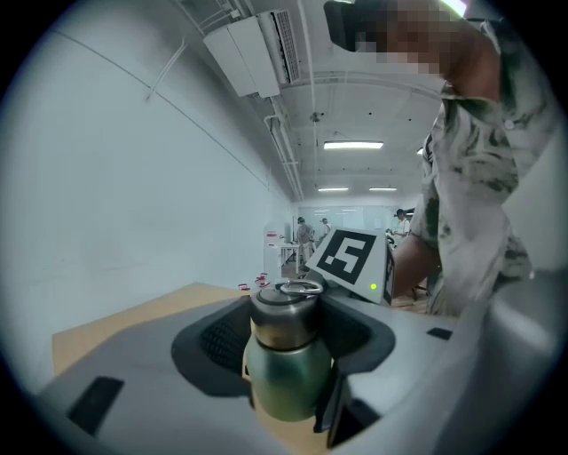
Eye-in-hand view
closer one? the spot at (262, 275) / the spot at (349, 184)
The spot at (262, 275).
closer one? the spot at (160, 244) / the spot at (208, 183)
The spot at (160, 244).
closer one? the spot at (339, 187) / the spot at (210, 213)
The spot at (210, 213).
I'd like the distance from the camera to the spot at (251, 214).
7.2 ft.
